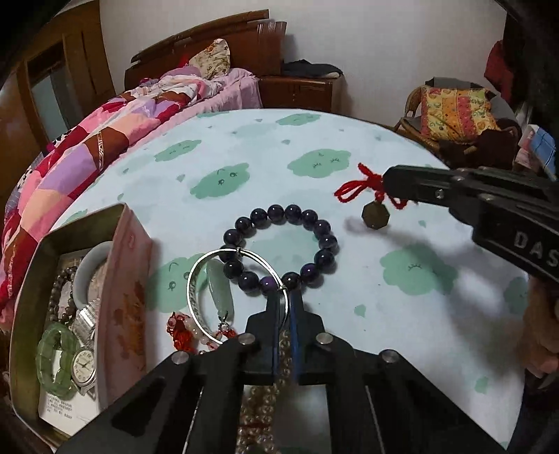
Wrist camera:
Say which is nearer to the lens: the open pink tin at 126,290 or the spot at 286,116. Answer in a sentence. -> Of the open pink tin at 126,290 and the spot at 286,116, nearest the camera position is the open pink tin at 126,290.
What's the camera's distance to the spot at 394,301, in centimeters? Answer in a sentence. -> From the viewpoint of this photo, the spot at 394,301 is 12.2 centimeters away.
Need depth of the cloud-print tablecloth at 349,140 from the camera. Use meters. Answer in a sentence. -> The z-distance from the camera to the cloud-print tablecloth at 349,140 is 0.239 meters.
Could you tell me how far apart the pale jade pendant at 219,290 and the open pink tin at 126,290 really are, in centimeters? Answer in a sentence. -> The open pink tin at 126,290 lies at a distance from the pale jade pendant at 219,290 of about 6.6 centimeters.
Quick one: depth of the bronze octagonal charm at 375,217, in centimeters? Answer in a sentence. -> The bronze octagonal charm at 375,217 is at a depth of 15.3 centimeters.
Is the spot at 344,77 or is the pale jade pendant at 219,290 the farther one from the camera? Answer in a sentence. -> Comparing the pale jade pendant at 219,290 and the spot at 344,77, the more distant object is the spot at 344,77.
